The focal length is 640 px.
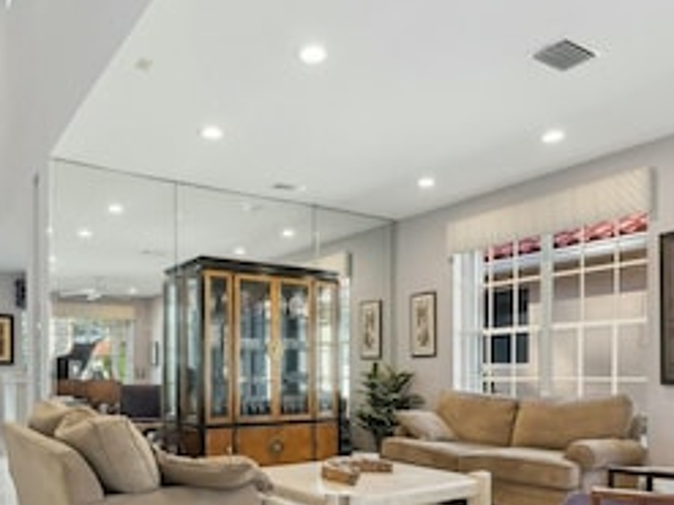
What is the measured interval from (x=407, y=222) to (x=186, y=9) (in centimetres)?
466

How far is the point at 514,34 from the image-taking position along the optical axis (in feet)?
11.1

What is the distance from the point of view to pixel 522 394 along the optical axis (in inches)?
236

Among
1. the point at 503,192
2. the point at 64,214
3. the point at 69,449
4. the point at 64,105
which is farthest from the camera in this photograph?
the point at 503,192

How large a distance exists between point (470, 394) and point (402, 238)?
2.10 meters

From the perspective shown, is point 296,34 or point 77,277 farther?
point 77,277

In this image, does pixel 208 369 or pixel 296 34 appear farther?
pixel 208 369

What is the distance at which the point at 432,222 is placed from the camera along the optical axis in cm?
698

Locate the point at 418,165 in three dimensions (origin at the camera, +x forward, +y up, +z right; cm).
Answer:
(548, 69, 64)

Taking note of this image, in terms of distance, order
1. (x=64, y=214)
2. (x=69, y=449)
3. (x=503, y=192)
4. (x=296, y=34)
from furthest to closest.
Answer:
1. (x=503, y=192)
2. (x=64, y=214)
3. (x=296, y=34)
4. (x=69, y=449)

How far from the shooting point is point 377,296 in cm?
725

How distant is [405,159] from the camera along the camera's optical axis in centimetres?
533

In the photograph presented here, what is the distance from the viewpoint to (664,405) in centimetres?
480

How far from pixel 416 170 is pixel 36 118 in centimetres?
318

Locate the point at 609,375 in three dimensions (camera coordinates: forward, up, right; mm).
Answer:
(5362, -1045, 2199)

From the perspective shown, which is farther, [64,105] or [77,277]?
[77,277]

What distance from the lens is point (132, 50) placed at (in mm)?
3323

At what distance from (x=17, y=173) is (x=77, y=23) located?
252cm

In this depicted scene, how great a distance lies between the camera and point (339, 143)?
4888 millimetres

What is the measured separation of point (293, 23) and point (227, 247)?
3.67 metres

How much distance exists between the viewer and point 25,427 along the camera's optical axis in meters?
3.46

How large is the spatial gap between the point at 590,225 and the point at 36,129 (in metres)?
4.64

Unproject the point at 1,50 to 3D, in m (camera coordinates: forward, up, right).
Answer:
(6.81, 2.15, -3.68)
